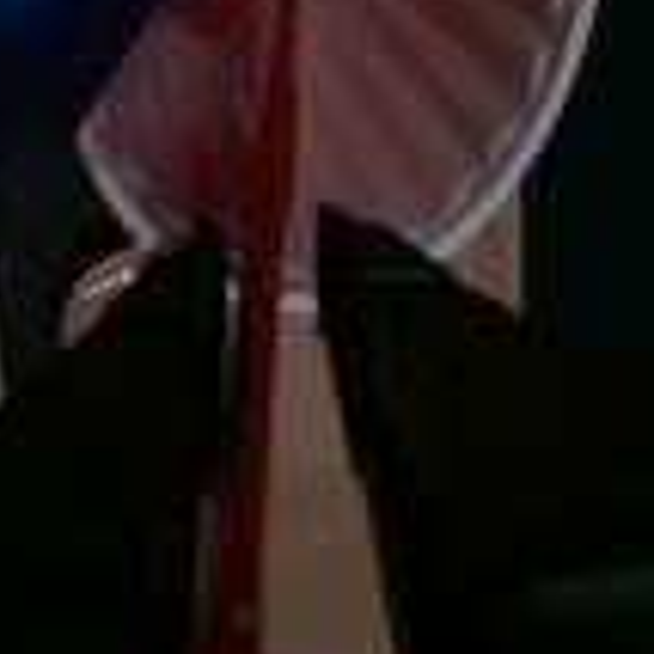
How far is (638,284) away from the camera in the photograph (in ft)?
1.208

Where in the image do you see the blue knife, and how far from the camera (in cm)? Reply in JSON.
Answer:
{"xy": [51, 15], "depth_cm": 11.8}

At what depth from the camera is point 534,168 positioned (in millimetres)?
333

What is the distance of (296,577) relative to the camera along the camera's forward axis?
358mm

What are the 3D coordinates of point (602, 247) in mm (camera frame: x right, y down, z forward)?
(98, -22, 356)

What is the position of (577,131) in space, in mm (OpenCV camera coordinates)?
(85, -51, 333)

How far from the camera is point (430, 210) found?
0.195 metres

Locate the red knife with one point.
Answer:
[259, 363]

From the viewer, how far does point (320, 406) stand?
334 mm

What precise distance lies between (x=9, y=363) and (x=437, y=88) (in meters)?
0.159

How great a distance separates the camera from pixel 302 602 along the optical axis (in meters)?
0.363

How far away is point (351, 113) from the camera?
214mm

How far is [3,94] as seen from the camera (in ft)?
0.367
